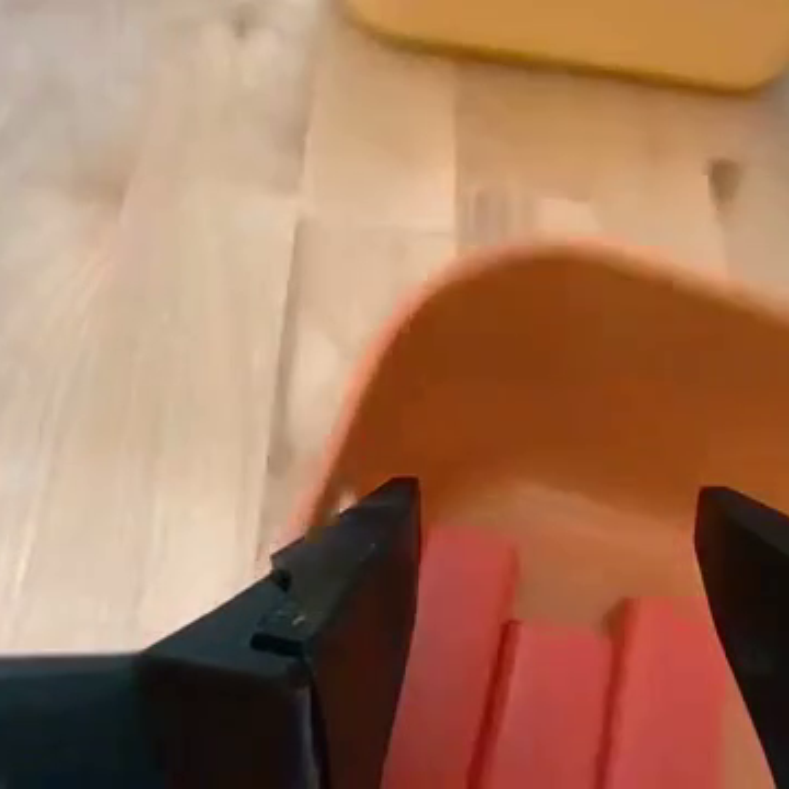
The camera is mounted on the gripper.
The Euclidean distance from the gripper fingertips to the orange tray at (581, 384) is 5.5 cm.
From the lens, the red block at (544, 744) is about 14.5 cm away.
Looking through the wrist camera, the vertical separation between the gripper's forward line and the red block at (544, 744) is 6.0 cm down.
